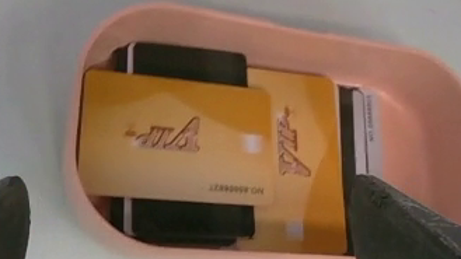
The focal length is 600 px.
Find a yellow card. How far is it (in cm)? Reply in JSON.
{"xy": [177, 144], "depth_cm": 26.0}
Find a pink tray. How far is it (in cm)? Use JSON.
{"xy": [437, 167], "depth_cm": 30.3}
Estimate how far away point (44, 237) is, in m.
0.246
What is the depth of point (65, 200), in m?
0.252
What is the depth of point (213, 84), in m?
0.273
